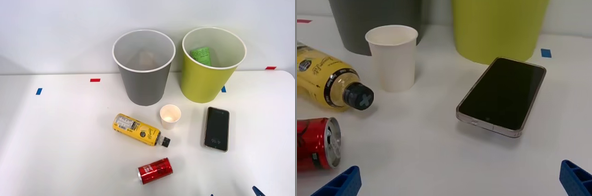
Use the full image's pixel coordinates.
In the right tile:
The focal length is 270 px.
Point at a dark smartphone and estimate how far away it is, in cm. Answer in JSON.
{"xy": [503, 97], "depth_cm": 33.6}
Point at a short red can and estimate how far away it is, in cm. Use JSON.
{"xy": [316, 143], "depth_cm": 25.5}
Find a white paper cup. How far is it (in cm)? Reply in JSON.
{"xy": [393, 57], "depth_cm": 36.1}
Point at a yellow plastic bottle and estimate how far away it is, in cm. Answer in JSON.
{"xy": [328, 76], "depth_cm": 33.1}
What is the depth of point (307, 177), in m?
0.272
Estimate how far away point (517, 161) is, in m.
0.299
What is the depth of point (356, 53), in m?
0.507
